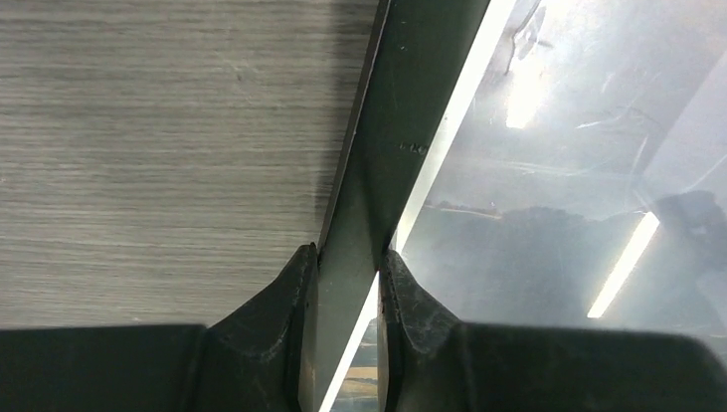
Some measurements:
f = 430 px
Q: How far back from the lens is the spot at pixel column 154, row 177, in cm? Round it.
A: It's 14 centimetres away.
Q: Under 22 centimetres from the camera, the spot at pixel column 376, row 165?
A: Yes.
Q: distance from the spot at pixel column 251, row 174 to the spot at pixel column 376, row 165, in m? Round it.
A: I get 0.04 metres.
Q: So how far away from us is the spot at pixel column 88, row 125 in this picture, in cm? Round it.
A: Somewhere near 13 centimetres.
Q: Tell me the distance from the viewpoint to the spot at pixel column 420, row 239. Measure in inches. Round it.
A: I'd estimate 6 inches.
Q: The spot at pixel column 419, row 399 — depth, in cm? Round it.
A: Roughly 5 centimetres from the viewpoint.
